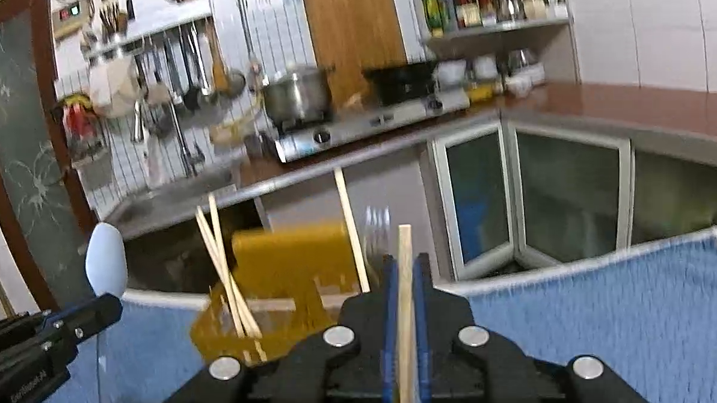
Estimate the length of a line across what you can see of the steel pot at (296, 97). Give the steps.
Physical span ≈ 23.5 cm
Edges: (263, 100), (330, 89)
Span in pixels = √((330 - 263)² + (100 - 89)²) = 68 px
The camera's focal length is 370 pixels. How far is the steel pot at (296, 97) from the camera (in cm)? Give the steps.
Depth = focal length × physical span / span in pixels = 370 × 23.5 / 68 = 127.9 cm
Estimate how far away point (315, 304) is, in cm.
29.2
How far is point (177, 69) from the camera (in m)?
1.26
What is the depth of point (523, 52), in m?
1.68
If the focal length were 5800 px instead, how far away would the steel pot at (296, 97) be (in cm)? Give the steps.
Depth = focal length × physical span / span in pixels = 5800 × 23.5 / 68 = 2004.4 cm
